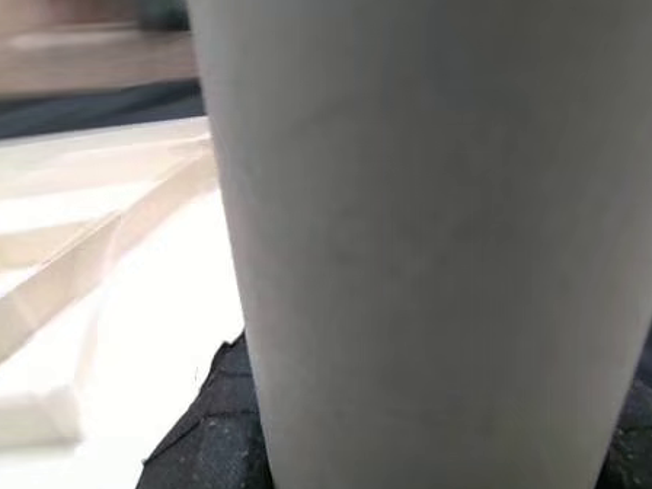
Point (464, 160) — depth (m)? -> 0.043 metres
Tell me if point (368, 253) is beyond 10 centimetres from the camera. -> no
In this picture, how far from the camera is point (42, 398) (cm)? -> 29.2 centimetres
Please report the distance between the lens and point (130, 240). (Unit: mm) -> 410 millimetres
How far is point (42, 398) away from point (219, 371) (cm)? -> 25.6 centimetres
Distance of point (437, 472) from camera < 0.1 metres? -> yes
